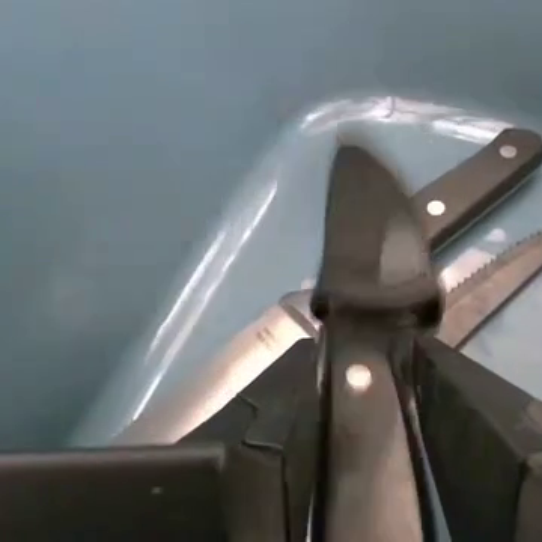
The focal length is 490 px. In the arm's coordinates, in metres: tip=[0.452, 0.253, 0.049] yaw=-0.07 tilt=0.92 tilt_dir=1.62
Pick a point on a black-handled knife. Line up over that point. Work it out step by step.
Black-handled knife: at (363, 243)
Spot straight below the gripper: (373, 360)
Offset right in the picture ~ -0.001 m
Offset up in the picture ~ 0.026 m
Picture right, in the arm's axes = (cos(yaw), sin(yaw)) = (cos(-0.07), sin(-0.07)) = (0.998, -0.070)
Picture up, in the arm's axes = (-sin(yaw), cos(yaw)) = (0.070, 0.998)
Move = offset right * picture right + offset up * picture up = -0.001 * (0.998, -0.070) + 0.026 * (0.070, 0.998) = (0.001, 0.026) m
New position = tip + move = (0.452, 0.253) + (0.001, 0.026) = (0.453, 0.279) m
Distance to move = sqrt(0.001**2 + 0.026**2) = 0.026 m
Lined up before the move (within 0.02 m)? 0.026 >= 0.02, so no
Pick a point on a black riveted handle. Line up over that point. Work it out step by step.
Black riveted handle: at (490, 167)
Spot straight below the gripper: (373, 360)
Offset right in the picture ~ 0.043 m
Offset up in the picture ~ 0.083 m
Picture right, in the arm's axes = (cos(yaw), sin(yaw)) = (cos(-0.07), sin(-0.07)) = (0.998, -0.070)
Picture up, in the arm's axes = (-sin(yaw), cos(yaw)) = (0.070, 0.998)
Move = offset right * picture right + offset up * picture up = 0.043 * (0.998, -0.070) + 0.083 * (0.070, 0.998) = (0.049, 0.080) m
New position = tip + move = (0.452, 0.253) + (0.049, 0.080) = (0.501, 0.333) m
Distance to move = sqrt(0.049**2 + 0.080**2) = 0.094 m
Lined up before the move (within 0.02 m)? 0.094 >= 0.02, so no
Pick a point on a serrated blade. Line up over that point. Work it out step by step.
Serrated blade: at (521, 256)
Spot straight below the gripper: (373, 360)
Offset right in the picture ~ 0.050 m
Offset up in the picture ~ 0.053 m
Picture right, in the arm's axes = (cos(yaw), sin(yaw)) = (cos(-0.07), sin(-0.07)) = (0.998, -0.070)
Picture up, in the arm's axes = (-sin(yaw), cos(yaw)) = (0.070, 0.998)
Move = offset right * picture right + offset up * picture up = 0.050 * (0.998, -0.070) + 0.053 * (0.070, 0.998) = (0.054, 0.049) m
New position = tip + move = (0.452, 0.253) + (0.054, 0.049) = (0.506, 0.302) m
Distance to move = sqrt(0.054**2 + 0.049**2) = 0.073 m
Lined up before the move (within 0.02 m)? 0.073 >= 0.02, so no
